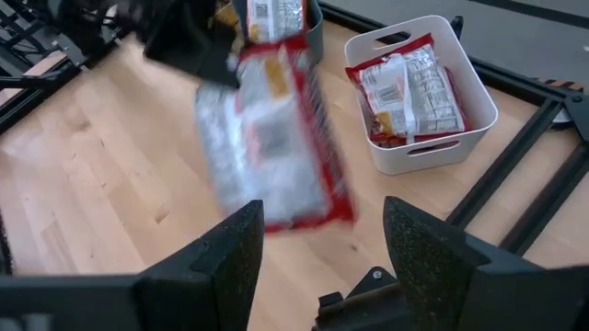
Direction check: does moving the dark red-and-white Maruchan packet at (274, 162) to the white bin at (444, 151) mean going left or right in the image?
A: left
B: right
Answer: B
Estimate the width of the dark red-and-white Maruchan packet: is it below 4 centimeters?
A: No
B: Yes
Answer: A
